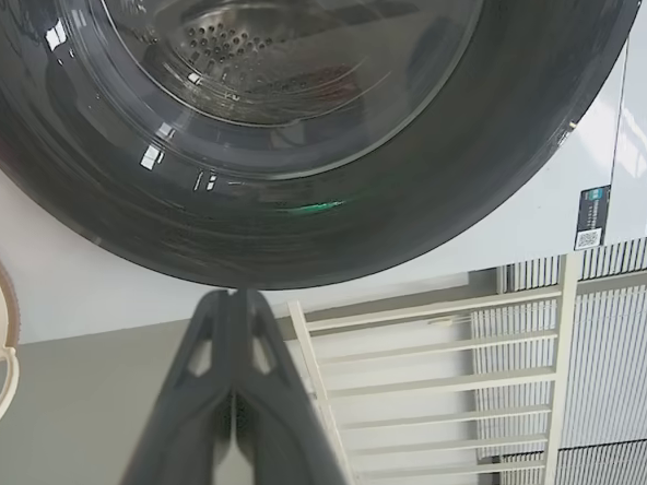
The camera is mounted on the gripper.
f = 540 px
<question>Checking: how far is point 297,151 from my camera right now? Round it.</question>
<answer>Approximately 0.48 m</answer>
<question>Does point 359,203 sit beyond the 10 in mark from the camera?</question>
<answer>Yes</answer>
